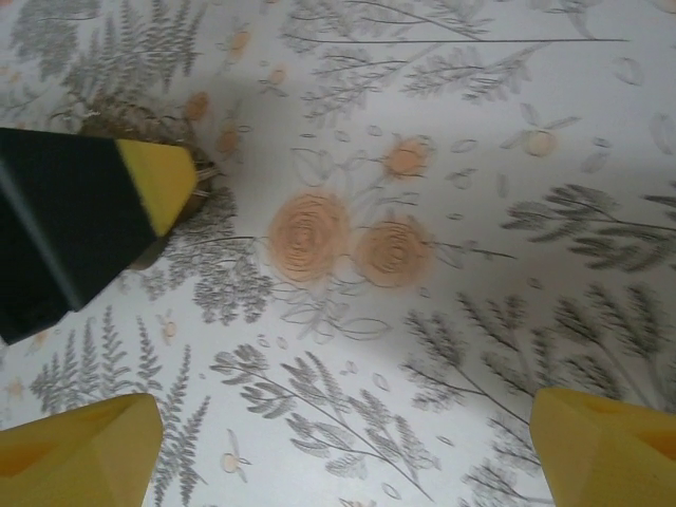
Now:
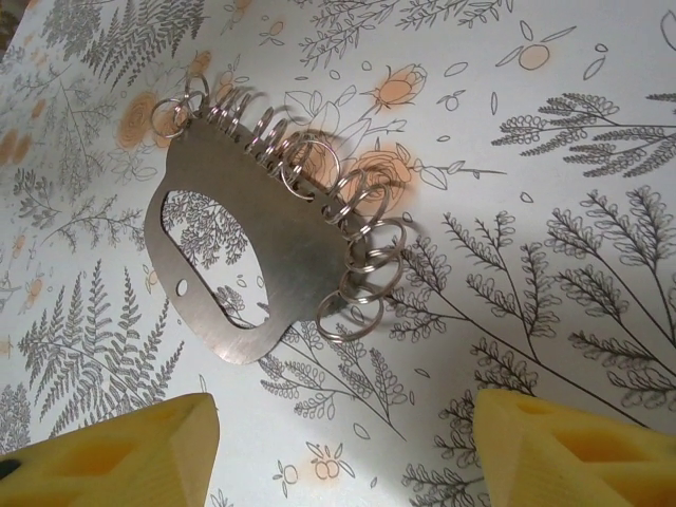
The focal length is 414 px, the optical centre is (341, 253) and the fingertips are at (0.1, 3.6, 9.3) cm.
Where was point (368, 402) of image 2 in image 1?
[397, 466]
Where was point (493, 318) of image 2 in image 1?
[508, 395]
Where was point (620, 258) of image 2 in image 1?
[621, 348]
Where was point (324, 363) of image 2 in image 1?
[352, 427]
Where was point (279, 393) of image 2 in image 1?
[310, 452]
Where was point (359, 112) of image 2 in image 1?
[370, 179]
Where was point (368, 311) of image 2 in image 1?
[391, 380]
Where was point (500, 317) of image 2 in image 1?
[514, 394]
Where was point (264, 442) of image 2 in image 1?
[300, 496]
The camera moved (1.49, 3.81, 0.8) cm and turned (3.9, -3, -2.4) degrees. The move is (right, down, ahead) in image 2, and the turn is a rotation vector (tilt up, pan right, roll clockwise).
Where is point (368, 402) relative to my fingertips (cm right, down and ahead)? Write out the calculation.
In image 1: (397, 466)
Lens distortion: small
With the camera's turn undone = (397, 466) rotated by (-3.9, 3, 2.4) degrees = (412, 508)
Disparity in y = 508 - 402 = 106 px
Pixels from centre = 508 - 253 = 255 px
Depth = (focal length * move down - pixels from centre * move ahead) / disparity = (414 * 3.81 - 255 * 0.8) / 106 = (1577.34 - 204) / 106 = 1373.34 / 106 = 13.0 cm
Right of the camera = (x - centre x) * depth / focal length = (368 - 341) * 13.0 / 414 = 0.8 cm
Down from the camera = (y - centre y) * depth / focal length = (402 - 253) * 13.0 / 414 = 4.7 cm
Offset = (right, down, depth) - fingertips = (0.8, 4.7, 13.0) - (0.1, 3.6, 9.3) = (0.7, 1.1, 3.7) cm
Is that point where the fingertips would close? no
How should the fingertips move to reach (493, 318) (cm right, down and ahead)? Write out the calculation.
In image 1: (508, 395)
Lens distortion: small
With the camera's turn undone = (508, 395) rotated by (-3.9, 3, 2.4) degrees = (532, 439)
Disparity in y = 439 - 318 = 121 px
Pixels from centre = 439 - 253 = 186 px
Depth = (focal length * move down - pixels from centre * move ahead) / disparity = (414 * 3.81 - 186 * 0.8) / 121 = (1577.34 - 148.8) / 121 = 1428.54 / 121 = 11.8 cm
Right of the camera = (x - centre x) * depth / focal length = (493 - 341) * 11.8 / 414 = 4.3 cm
Down from the camera = (y - centre y) * depth / focal length = (318 - 253) * 11.8 / 414 = 1.9 cm
Offset = (right, down, depth) - fingertips = (4.3, 1.9, 11.8) - (0.1, 3.6, 9.3) = (4.2, -1.7, 2.5) cm
Is that point where the fingertips would close? no
